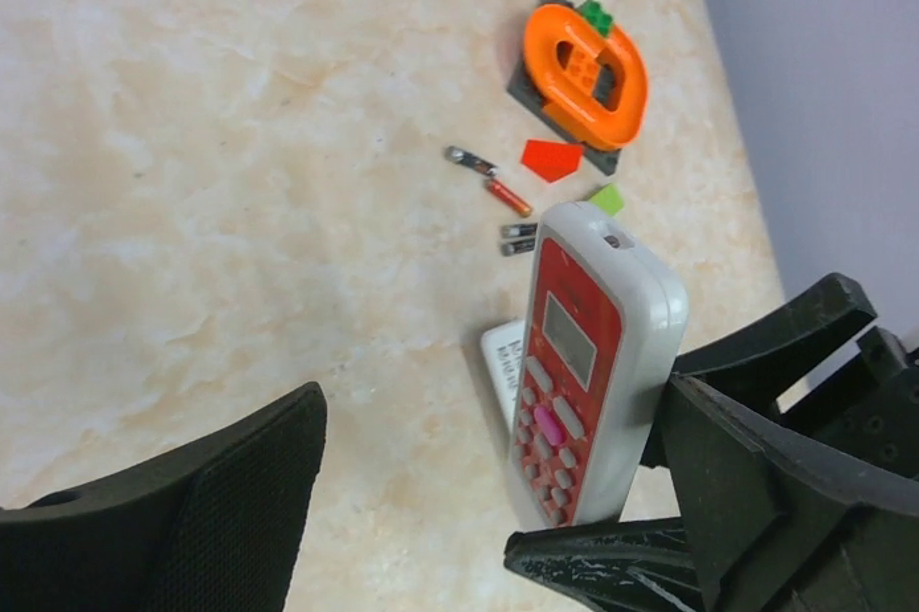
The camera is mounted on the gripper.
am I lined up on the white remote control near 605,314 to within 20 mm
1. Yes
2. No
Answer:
2
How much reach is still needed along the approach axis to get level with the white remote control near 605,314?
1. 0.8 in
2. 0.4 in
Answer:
2
